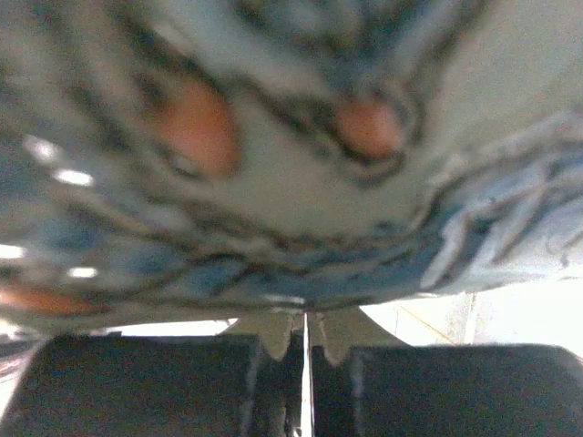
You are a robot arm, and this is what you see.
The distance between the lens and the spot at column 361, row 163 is 0.061 m.
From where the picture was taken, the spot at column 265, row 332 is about 0.079 m away.
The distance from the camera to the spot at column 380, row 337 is 0.076 m.
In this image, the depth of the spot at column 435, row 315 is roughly 0.150 m.
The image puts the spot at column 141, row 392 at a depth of 0.032 m.
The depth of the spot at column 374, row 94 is 0.055 m.
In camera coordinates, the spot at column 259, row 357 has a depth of 0.037 m.
